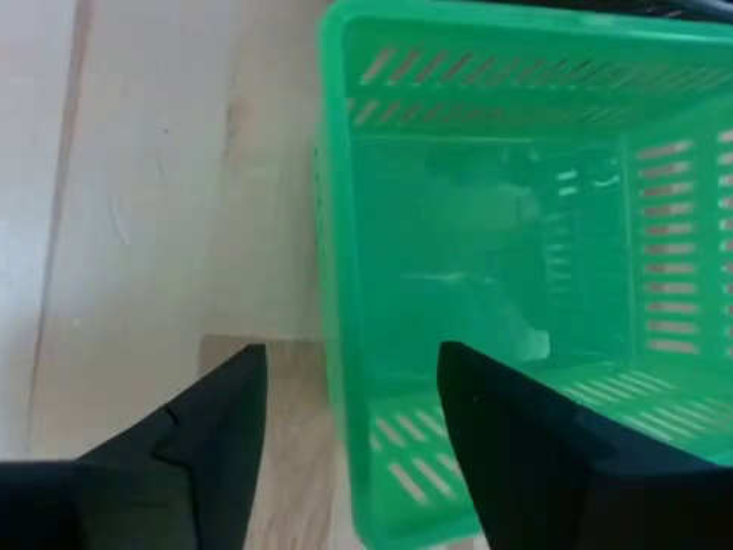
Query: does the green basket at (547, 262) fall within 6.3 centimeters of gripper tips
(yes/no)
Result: No
